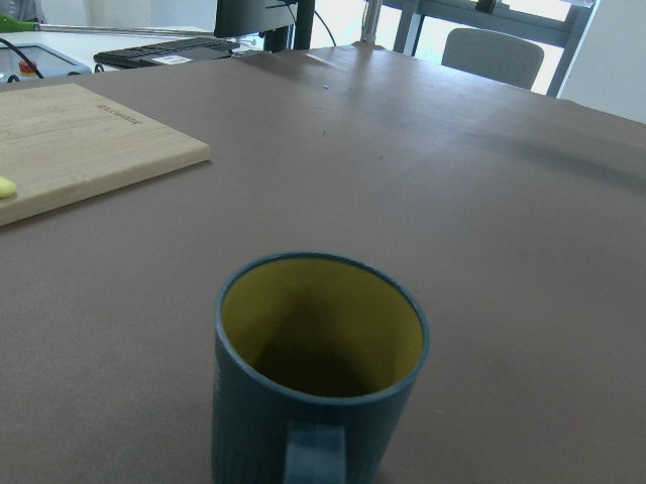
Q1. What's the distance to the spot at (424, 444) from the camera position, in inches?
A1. Approximately 9.9 in.

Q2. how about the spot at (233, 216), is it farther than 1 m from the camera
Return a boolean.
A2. False

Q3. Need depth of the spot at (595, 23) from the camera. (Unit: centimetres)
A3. It's 201.6 cm away.

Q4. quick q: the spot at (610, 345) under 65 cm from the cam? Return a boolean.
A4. True

